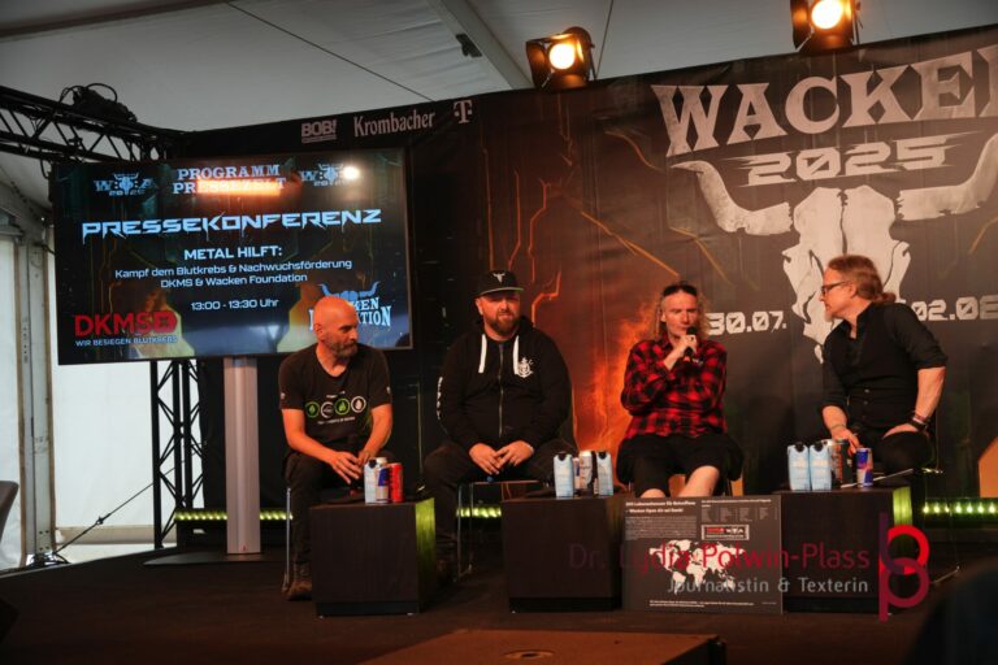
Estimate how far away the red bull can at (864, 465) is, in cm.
485.0
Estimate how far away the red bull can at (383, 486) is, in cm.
512.0
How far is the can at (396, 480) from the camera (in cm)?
513.0
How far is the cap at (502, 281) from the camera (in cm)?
600.0
